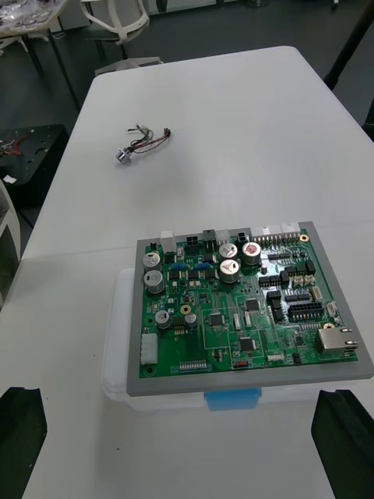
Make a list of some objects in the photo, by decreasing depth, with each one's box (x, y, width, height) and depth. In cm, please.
1. white chair: [80, 0, 82, 76]; 244.4 cm
2. black equipment box: [0, 125, 69, 83]; 191.8 cm
3. small motor with wires: [116, 125, 55, 39]; 74.5 cm
4. clear plastic box: [101, 269, 257, 143]; 29.3 cm
5. green circuit board: [139, 230, 218, 147]; 26.8 cm
6. gray rectangular tray: [127, 221, 247, 175]; 23.1 cm

